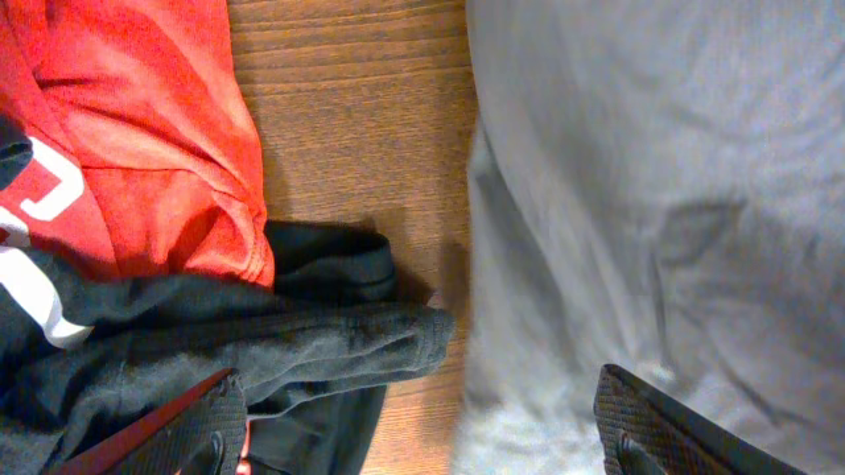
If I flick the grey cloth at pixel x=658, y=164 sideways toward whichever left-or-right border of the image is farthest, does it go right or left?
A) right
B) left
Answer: B
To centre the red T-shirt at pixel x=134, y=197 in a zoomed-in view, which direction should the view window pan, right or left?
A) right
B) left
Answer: B
